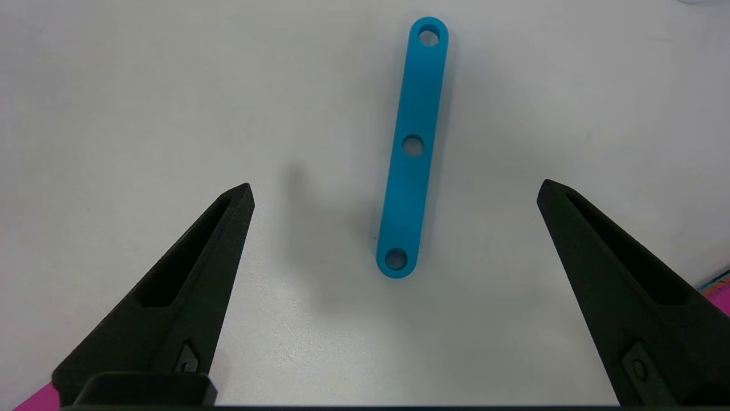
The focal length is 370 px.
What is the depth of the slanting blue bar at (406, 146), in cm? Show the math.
Real span ≈ 1.7 cm
Opposite edges: (393, 144), (432, 150)
Span in pixels = √((432 − 393)² + (150 − 144)²) = 39 px
Distance from the camera = focal length × real span / span in pixels = 370 × 1.7 / 39 = 16.1 cm
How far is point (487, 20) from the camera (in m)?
0.178
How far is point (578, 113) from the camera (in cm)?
17.5
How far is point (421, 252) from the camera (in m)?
0.169
